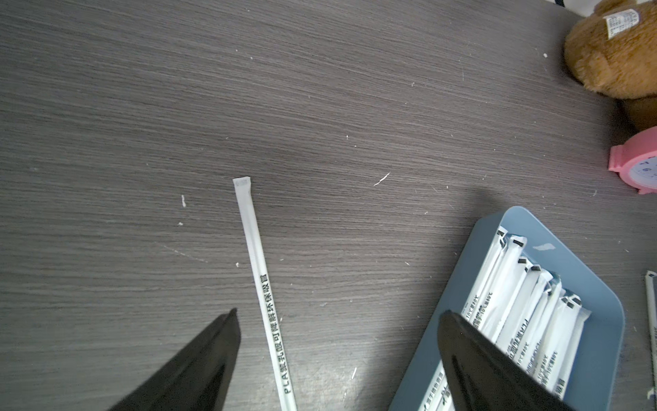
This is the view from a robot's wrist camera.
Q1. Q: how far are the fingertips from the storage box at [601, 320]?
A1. 35.5 centimeters

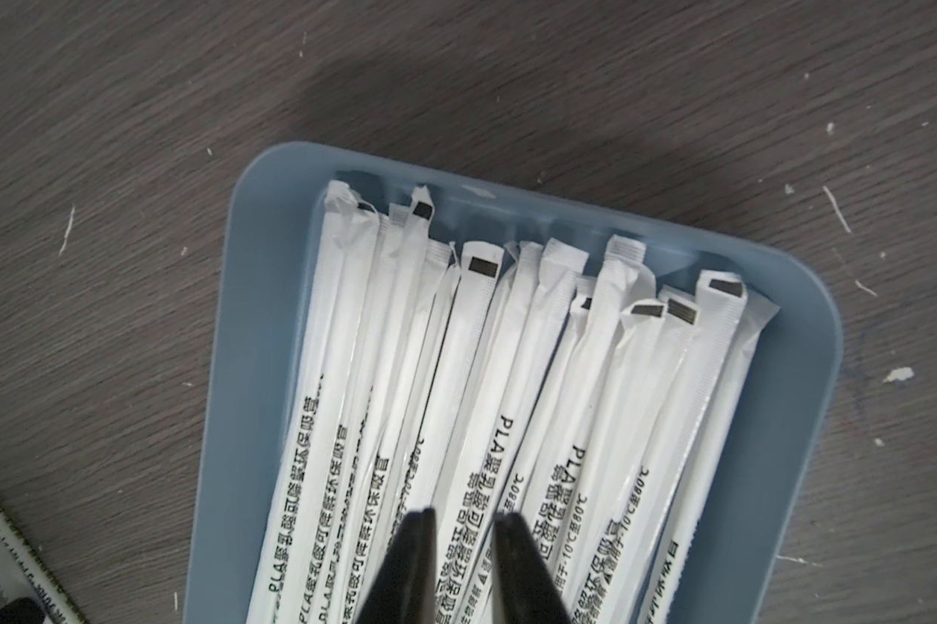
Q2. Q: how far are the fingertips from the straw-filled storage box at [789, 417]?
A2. 10.9 centimeters

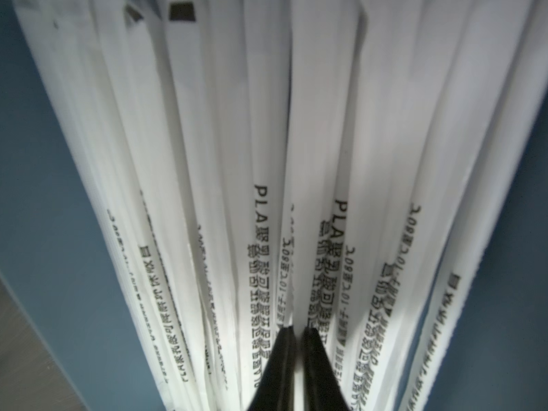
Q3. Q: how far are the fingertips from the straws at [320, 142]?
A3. 7.4 centimeters

